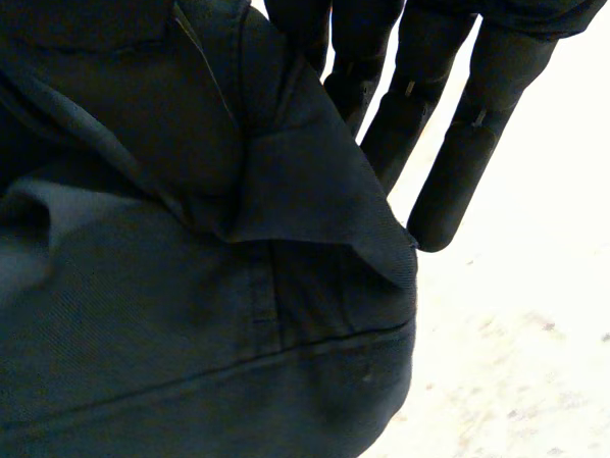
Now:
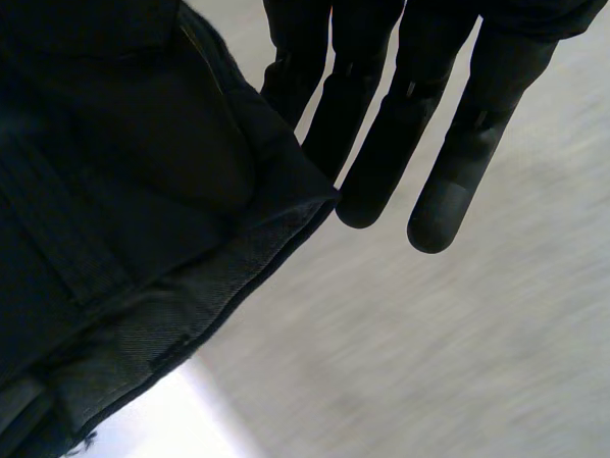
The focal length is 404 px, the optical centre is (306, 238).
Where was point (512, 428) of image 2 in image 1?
out of view
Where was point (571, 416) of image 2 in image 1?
out of view
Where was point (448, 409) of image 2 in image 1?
out of view
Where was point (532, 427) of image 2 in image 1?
out of view
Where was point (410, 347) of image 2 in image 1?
out of view
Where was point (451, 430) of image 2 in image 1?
out of view
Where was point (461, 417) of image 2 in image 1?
out of view
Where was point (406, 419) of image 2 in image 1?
out of view
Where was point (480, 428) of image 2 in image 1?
out of view
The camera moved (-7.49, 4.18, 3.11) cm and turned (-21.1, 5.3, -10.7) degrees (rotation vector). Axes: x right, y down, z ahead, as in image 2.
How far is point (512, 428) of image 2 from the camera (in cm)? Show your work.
Same point in image 1: out of view, so can't triangulate
Depth by eye ≈ 52.4 cm
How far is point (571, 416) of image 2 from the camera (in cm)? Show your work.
Same point in image 1: out of view, so can't triangulate
Depth by eye ≈ 51.7 cm
